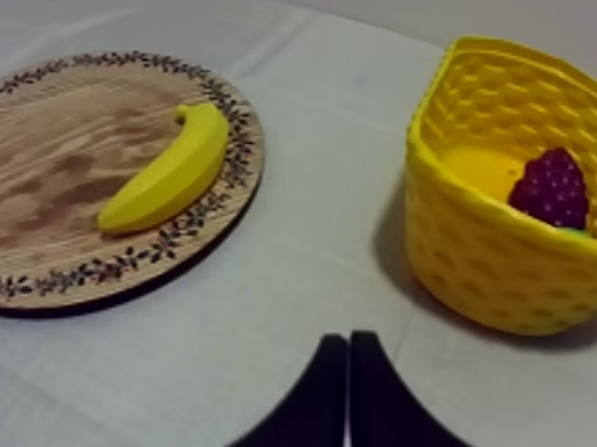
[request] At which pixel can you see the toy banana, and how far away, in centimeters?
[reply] (166,170), 33.8 centimeters
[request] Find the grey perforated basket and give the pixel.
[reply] I can't answer that: there isn't a grey perforated basket in the photo.
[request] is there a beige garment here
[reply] No
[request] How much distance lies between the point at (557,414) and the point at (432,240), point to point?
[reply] 13.3 centimeters
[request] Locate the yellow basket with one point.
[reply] (514,263)
